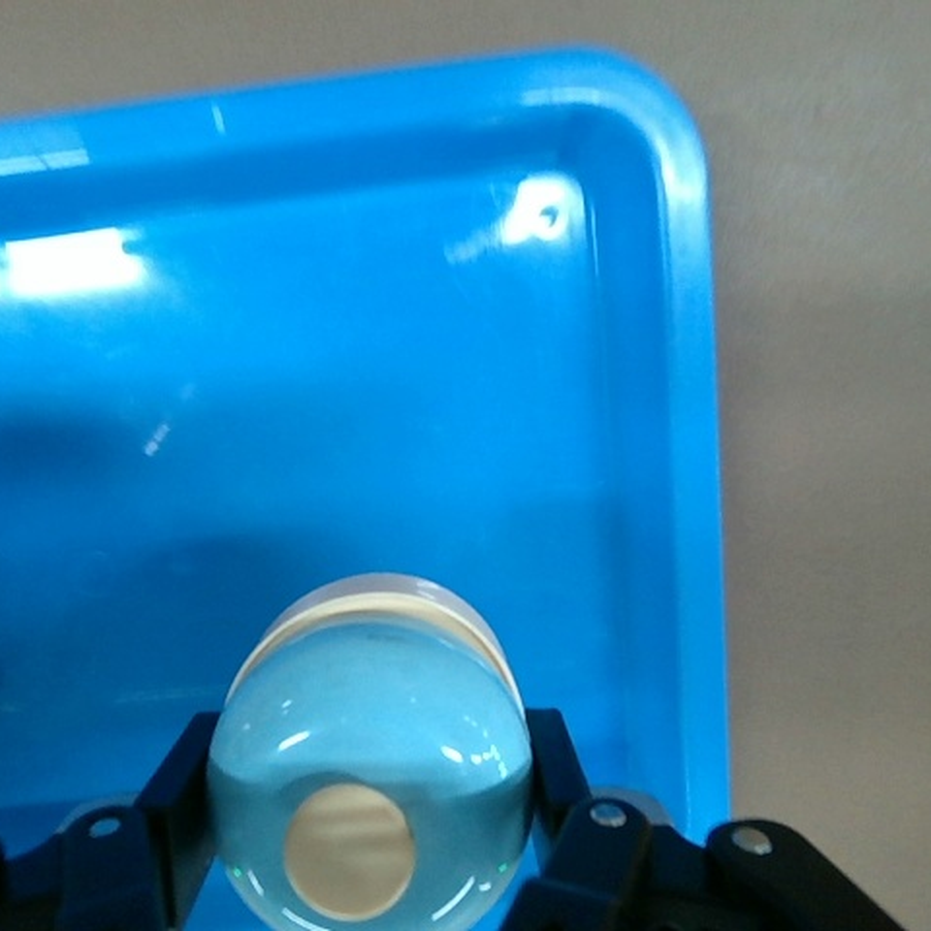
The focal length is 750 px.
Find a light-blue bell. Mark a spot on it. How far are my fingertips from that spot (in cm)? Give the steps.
Where the fingertips would meet: pixel (376, 741), depth ≈ 16.4 cm
Light-blue bell: pixel (373, 747), depth ≈ 11.6 cm
Ahead = object depth - fingertip depth = 11.6 - 16.4 = -4.8 cm
Right of the fingertips ≈ 0.3 cm
Down from the fingertips ≈ -1.6 cm
Distance = sqrt(ahead^2 + right^2 + down^2) = sqrt((-4.8)^2 + 0.3^2 + (-1.6)^2) = 5.1 cm
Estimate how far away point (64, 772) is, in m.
0.265
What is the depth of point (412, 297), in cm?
22.6
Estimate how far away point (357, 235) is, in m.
0.222
